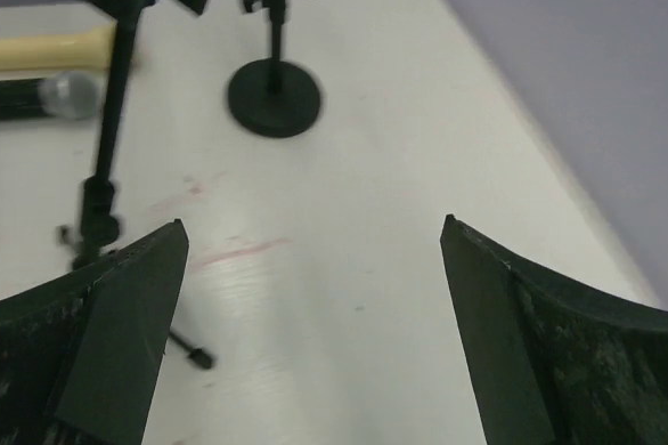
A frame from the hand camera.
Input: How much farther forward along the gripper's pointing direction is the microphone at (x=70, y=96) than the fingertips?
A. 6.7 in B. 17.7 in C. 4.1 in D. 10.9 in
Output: D
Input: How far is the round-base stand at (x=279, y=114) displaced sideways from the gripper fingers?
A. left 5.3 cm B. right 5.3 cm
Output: A
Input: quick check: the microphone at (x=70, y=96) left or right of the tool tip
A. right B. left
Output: B
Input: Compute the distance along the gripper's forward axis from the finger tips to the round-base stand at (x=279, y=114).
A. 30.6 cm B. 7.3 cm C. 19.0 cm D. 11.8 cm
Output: A
